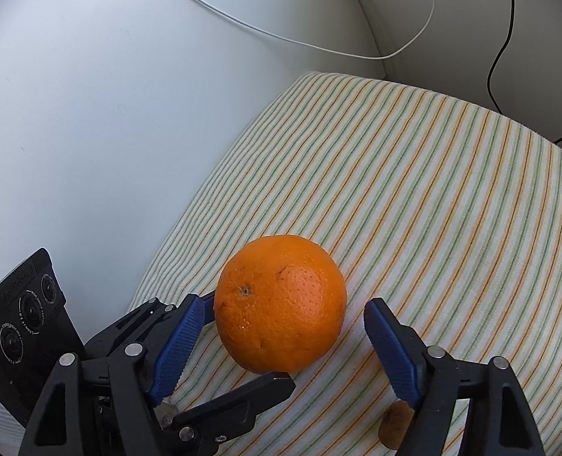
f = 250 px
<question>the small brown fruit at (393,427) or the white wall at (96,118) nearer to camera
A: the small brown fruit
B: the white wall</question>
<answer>A</answer>
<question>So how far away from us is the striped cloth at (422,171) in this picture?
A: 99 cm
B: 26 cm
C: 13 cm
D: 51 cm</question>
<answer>C</answer>
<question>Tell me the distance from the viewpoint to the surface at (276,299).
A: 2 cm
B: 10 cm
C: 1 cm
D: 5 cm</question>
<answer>B</answer>
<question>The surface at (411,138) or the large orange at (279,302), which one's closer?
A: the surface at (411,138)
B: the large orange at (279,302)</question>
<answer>B</answer>
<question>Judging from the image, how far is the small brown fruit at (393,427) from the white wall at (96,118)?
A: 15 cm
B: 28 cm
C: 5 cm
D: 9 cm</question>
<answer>B</answer>
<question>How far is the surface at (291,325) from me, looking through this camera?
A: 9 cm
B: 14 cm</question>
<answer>A</answer>
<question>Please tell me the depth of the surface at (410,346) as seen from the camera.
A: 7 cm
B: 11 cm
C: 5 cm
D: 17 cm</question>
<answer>A</answer>
